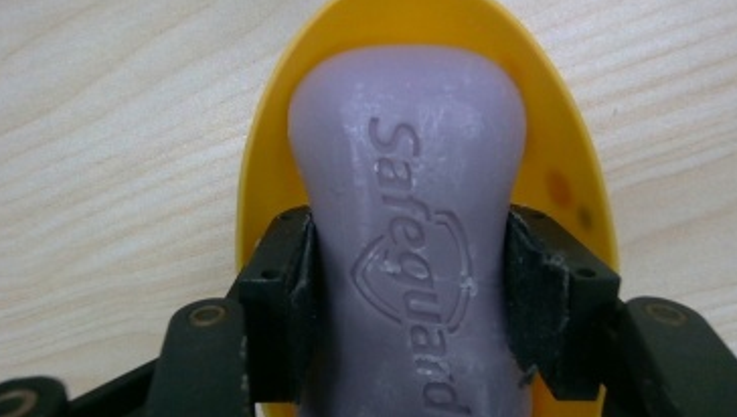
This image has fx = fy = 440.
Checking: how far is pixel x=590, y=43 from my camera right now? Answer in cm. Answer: 14 cm
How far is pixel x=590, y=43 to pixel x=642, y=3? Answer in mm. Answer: 20 mm
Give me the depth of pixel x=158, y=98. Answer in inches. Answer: 6 in
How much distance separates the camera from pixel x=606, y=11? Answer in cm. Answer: 14 cm
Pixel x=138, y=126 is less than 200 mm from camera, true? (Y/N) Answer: Y
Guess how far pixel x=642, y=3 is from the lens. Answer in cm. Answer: 14 cm
